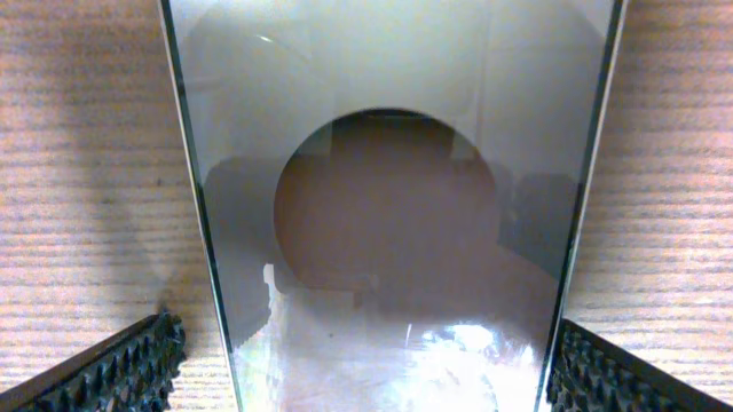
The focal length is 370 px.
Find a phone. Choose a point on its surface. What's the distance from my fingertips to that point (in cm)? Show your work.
Where the fingertips would meet: pixel (365, 338), depth ≈ 9.5 cm
Phone: pixel (393, 118), depth ≈ 7.7 cm
Ahead = object depth − fingertip depth = 7.7 − 9.5 = -1.8 cm
Right of the fingertips ≈ 0.6 cm
Down from the fingertips ≈ -5.2 cm
Total distance = √(ahead² + right² + down²) = √((-1.8)² + 0.6² + (-5.2)²) = 5.5 cm
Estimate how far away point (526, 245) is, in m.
0.09
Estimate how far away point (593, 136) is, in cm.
7.8
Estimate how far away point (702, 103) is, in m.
0.07
